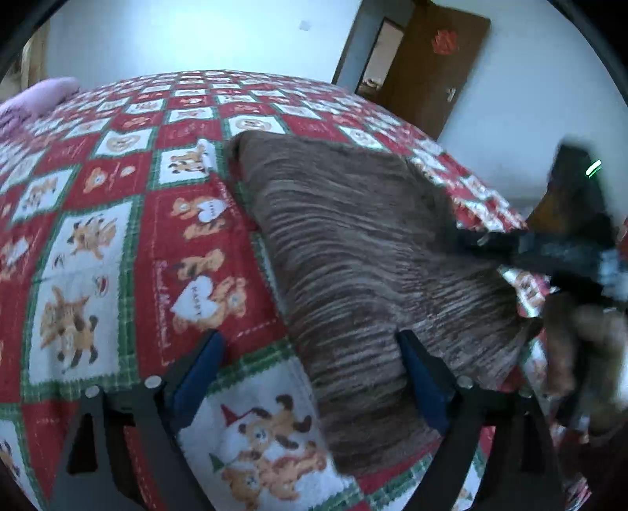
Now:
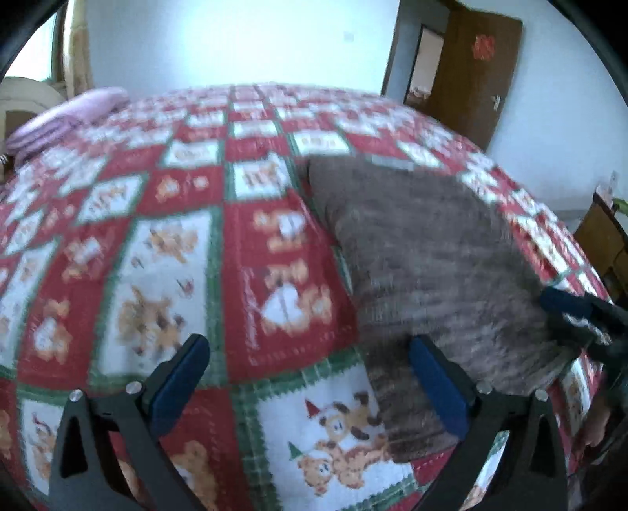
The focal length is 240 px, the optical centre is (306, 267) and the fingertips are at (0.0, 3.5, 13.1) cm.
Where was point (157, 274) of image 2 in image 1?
[75, 272]
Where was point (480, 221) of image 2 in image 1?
[421, 203]
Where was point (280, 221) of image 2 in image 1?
[200, 208]
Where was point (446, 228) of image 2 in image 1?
[384, 207]
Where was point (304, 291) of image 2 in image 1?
[219, 283]
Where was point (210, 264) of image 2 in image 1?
[125, 258]
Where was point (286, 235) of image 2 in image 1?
[205, 223]
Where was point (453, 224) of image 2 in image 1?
[392, 203]
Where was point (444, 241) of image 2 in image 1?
[381, 219]
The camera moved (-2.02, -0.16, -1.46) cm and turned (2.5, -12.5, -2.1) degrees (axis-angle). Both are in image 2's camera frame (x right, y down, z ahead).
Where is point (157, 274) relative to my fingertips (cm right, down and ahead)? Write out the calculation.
Same point in image 1: (75, 272)
Lens distortion: too large to triangulate
Depth ≈ 15.0 cm
Right of the camera ≈ -10.8 cm
Down from the camera ≈ 0.5 cm
Offset = (right, down, depth) - fingertips = (-10.8, 0.5, 15.0) - (0.0, 3.5, 13.1) = (-10.8, -3.0, 1.9) cm
Is that point where the fingertips would close? no
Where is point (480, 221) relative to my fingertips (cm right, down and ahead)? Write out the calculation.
Same point in image 1: (421, 203)
Lens distortion: too large to triangulate
Depth ≈ 18.4 cm
Right of the camera ≈ 16.7 cm
Down from the camera ≈ -4.5 cm
Offset = (right, down, depth) - fingertips = (16.7, -4.5, 18.4) - (0.0, 3.5, 13.1) = (16.7, -8.0, 5.3) cm
Is that point where the fingertips would close? no
